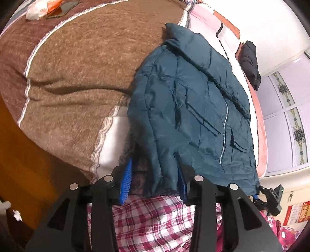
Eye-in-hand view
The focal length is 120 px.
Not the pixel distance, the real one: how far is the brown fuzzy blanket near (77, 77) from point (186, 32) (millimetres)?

That's roughly 319mm.

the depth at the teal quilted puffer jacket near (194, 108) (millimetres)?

Depth: 218mm.

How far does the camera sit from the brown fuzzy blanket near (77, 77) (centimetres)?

Estimated at 16.4cm.

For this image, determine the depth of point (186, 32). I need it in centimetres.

Around 26.5cm.

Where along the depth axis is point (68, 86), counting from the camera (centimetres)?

Point (68, 86) sits about 16.2cm away.

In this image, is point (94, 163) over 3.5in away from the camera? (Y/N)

Y

